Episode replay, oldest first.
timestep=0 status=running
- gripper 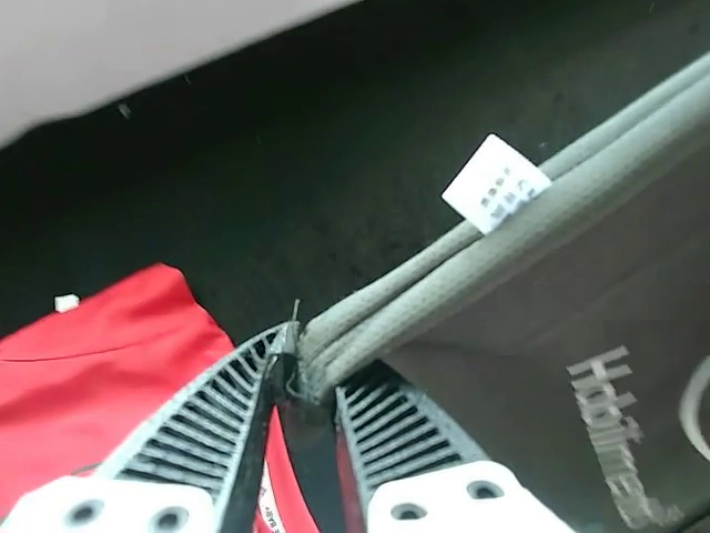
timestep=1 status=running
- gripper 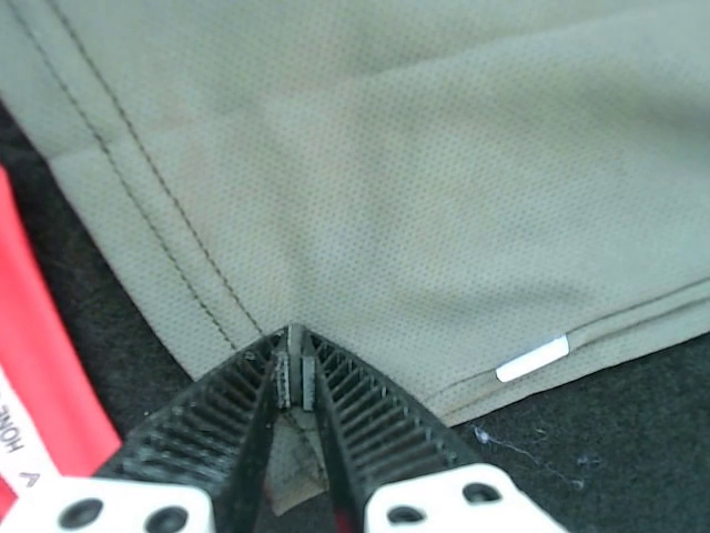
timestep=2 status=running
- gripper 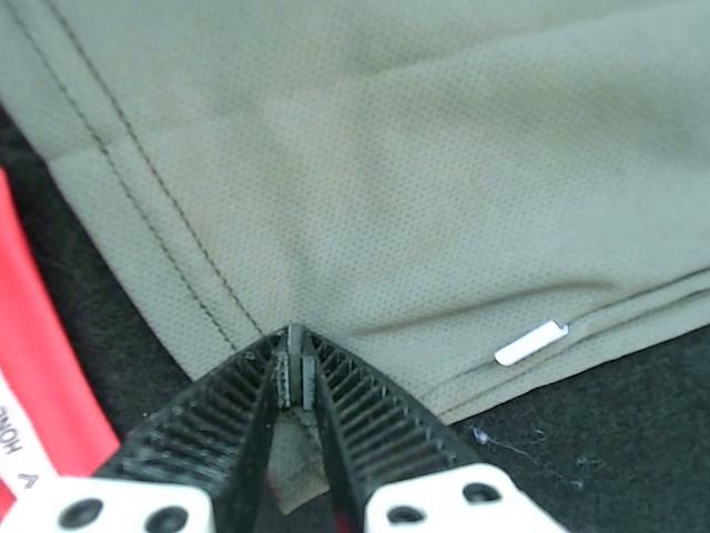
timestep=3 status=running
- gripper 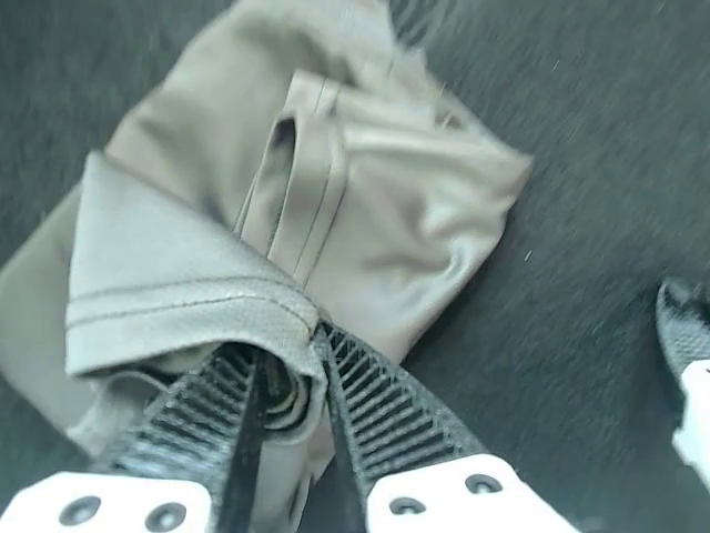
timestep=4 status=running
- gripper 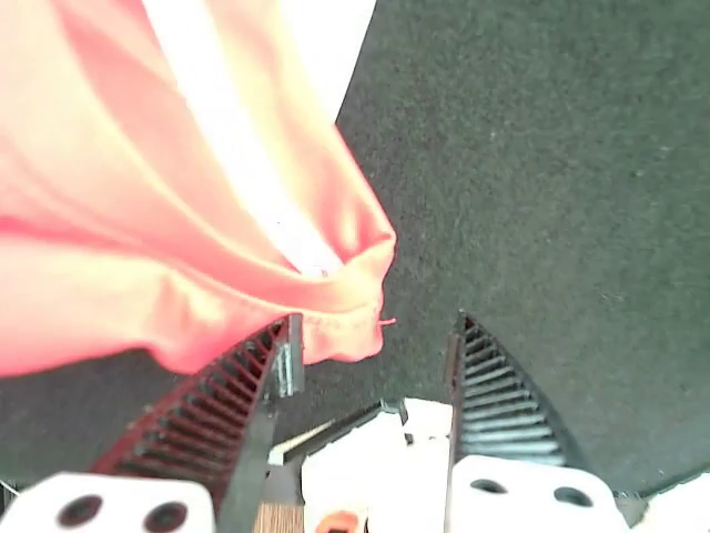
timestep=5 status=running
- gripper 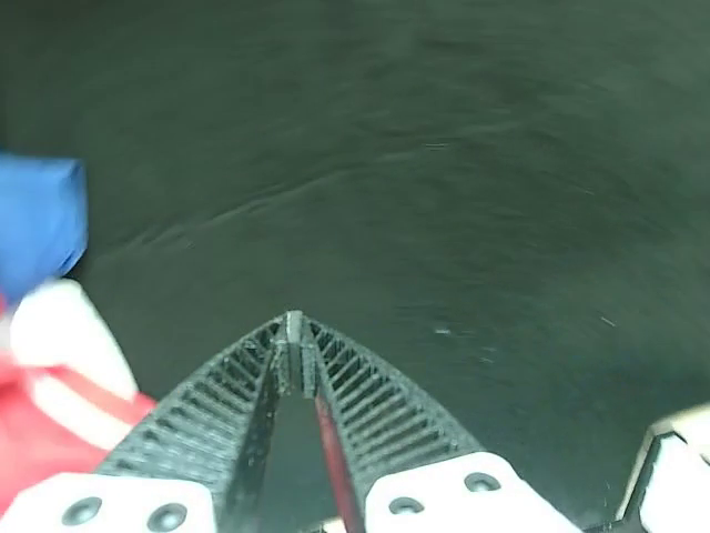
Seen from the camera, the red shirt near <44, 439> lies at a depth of 298 mm.
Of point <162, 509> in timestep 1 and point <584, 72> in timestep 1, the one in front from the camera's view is point <162, 509> in timestep 1.
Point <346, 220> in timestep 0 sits 432 mm from the camera.
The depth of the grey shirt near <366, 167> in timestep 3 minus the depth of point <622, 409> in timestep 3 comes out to -34 mm.
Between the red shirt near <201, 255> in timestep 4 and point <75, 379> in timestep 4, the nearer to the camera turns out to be the red shirt near <201, 255> in timestep 4.
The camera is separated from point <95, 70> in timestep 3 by 207 mm.
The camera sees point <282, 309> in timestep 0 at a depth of 398 mm.
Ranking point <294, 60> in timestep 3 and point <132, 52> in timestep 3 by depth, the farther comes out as point <132, 52> in timestep 3.
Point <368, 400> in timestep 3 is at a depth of 91 mm.
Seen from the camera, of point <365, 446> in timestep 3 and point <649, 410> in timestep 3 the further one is point <649, 410> in timestep 3.
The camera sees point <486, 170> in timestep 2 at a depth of 143 mm.
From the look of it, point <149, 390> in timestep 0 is 379 mm from the camera.
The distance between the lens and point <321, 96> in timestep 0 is 507 mm.
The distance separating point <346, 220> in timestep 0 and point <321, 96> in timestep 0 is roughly 152 mm.
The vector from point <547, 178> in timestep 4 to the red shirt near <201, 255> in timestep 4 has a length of 113 mm.
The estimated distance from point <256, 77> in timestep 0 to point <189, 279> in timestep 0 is 238 mm.
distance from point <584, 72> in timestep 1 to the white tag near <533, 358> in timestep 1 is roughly 83 mm
